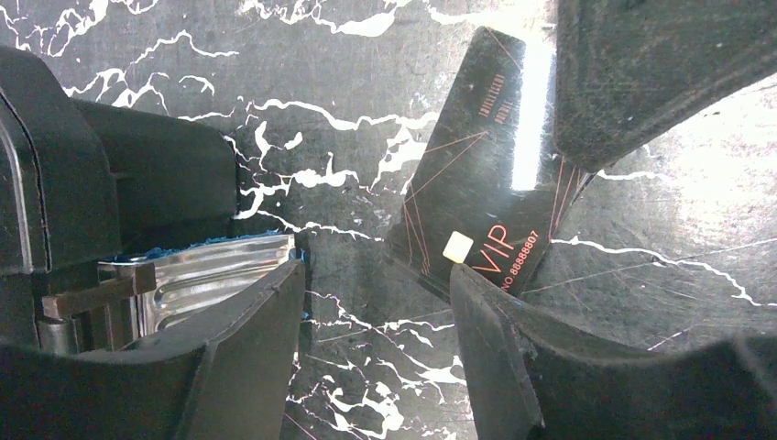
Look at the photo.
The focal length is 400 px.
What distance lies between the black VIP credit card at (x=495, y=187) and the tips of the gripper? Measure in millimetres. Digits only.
54

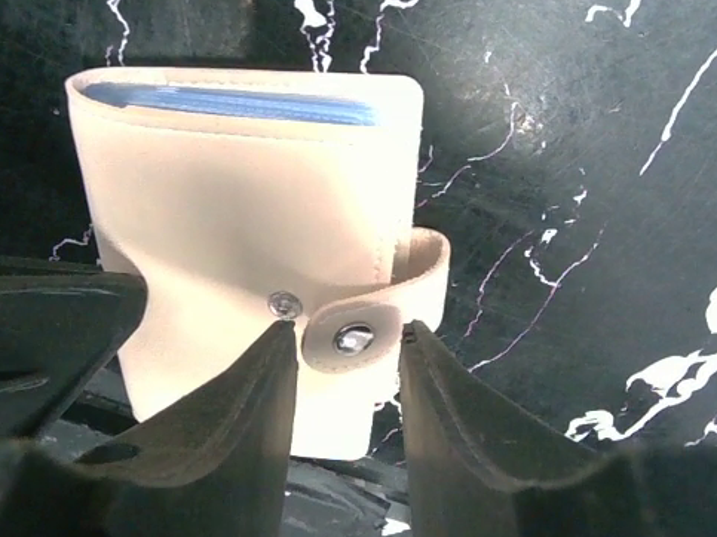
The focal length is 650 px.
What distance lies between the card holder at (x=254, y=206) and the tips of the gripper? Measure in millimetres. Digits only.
36

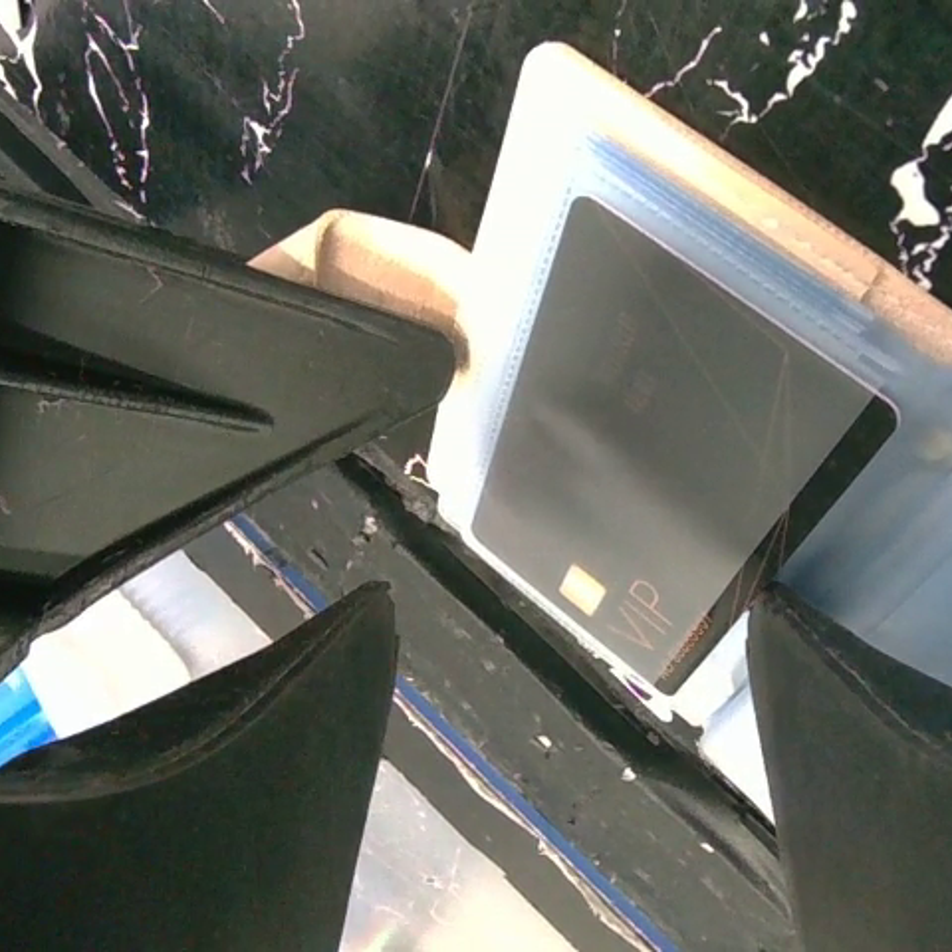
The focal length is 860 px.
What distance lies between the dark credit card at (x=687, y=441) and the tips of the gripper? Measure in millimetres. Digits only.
36

